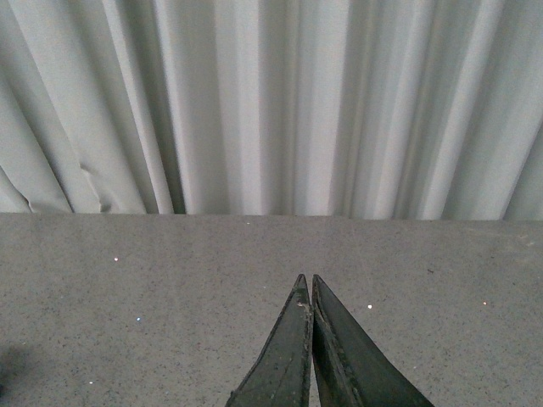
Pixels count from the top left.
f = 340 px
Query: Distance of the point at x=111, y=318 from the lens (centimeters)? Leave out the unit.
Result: 45.1
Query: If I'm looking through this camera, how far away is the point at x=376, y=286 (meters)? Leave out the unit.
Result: 0.501
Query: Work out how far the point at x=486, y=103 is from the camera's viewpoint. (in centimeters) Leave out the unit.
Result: 58.2
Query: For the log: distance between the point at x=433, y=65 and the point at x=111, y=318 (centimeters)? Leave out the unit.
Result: 62.7
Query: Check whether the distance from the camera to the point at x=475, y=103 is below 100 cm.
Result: Yes.
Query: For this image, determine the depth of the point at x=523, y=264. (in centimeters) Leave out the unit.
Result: 54.0
